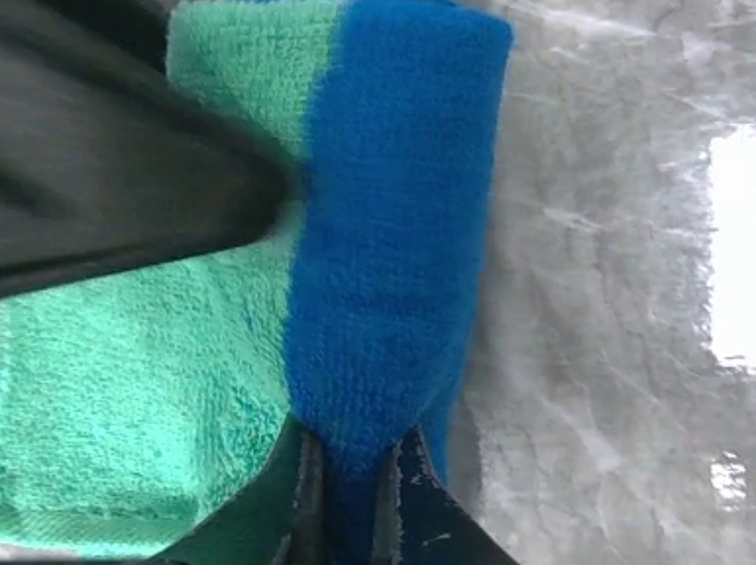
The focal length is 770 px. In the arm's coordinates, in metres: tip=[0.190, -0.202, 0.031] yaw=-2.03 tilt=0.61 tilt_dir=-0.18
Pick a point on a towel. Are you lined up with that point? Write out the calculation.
Towel: at (140, 391)
Spot straight below the gripper: (393, 384)
Offset right in the picture ≈ -0.058 m
Offset up in the picture ≈ -0.003 m
Picture right, in the arm's axes = (cos(yaw), sin(yaw)) = (cos(-2.03), sin(-2.03)) = (-0.443, -0.896)
Picture up, in the arm's axes = (-sin(yaw), cos(yaw)) = (0.896, -0.443)
Move = offset right * picture right + offset up * picture up = -0.058 * (-0.443, -0.896) + (-0.003) * (0.896, -0.443) = (0.023, 0.053) m
Goal = tip + move = (0.190, -0.202) + (0.023, 0.053) = (0.213, -0.149) m
Length of the move = sqrt(0.023^2 + 0.053^2) = 0.058 m
Lined up (within 0.02 m)? 0.058 >= 0.02, so no
